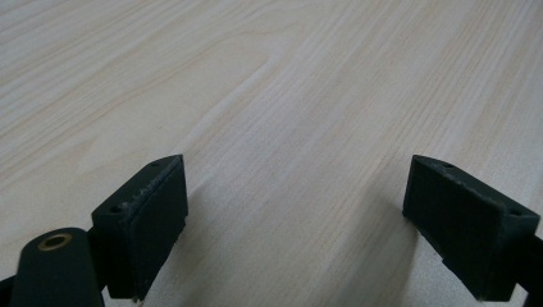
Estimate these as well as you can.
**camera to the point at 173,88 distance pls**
0.130 meters

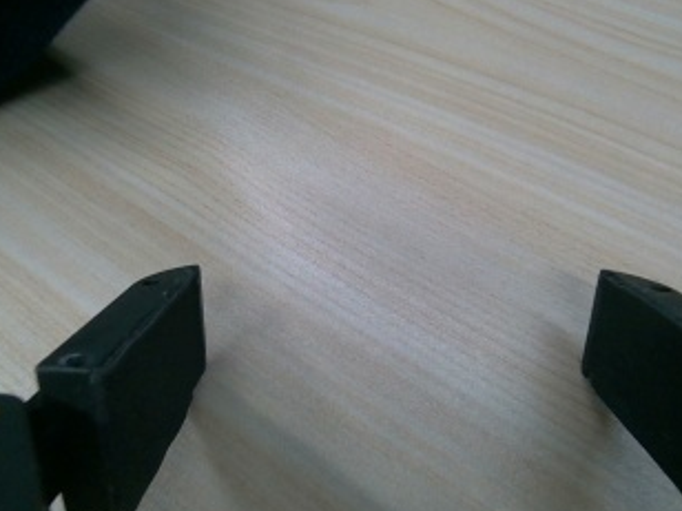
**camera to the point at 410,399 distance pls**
0.101 meters

